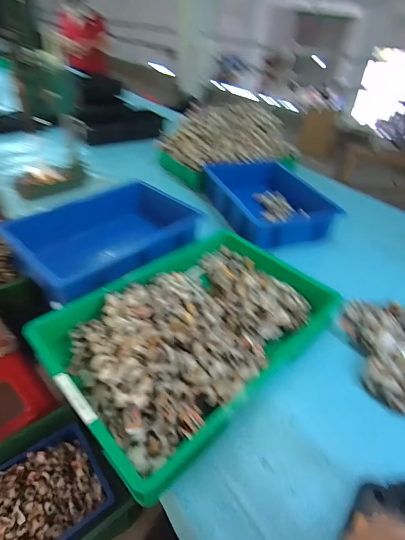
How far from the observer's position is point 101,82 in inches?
77.35

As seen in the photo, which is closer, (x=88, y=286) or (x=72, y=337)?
(x=72, y=337)

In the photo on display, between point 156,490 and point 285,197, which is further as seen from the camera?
point 285,197

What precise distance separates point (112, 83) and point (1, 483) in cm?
205.9

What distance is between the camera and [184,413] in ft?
1.716

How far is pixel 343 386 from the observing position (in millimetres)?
627

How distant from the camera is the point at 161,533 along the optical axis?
20.50 inches

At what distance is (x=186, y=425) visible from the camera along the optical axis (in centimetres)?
51.5

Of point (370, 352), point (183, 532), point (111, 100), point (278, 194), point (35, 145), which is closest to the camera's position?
point (183, 532)

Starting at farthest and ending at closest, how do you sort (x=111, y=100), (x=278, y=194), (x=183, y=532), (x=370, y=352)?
(x=111, y=100), (x=278, y=194), (x=370, y=352), (x=183, y=532)

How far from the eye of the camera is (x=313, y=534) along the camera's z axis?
0.454 meters

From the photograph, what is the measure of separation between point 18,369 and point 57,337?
2.137 ft

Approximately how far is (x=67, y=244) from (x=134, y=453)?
59.7cm

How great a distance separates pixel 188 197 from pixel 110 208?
35.2 centimetres

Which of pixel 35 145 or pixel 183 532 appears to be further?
pixel 35 145

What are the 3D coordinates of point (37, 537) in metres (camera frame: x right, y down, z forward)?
(-0.463, 0.753, 0.904)

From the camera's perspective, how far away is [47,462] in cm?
104.8

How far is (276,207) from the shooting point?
3.672 ft

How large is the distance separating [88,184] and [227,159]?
53.2 centimetres

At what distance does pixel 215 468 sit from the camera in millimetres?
492

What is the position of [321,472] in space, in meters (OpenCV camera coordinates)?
(0.190, 0.325, 0.516)

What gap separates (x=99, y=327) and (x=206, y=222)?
1.516 feet

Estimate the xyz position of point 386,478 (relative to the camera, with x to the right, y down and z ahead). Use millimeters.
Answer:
(288, 326, 503)
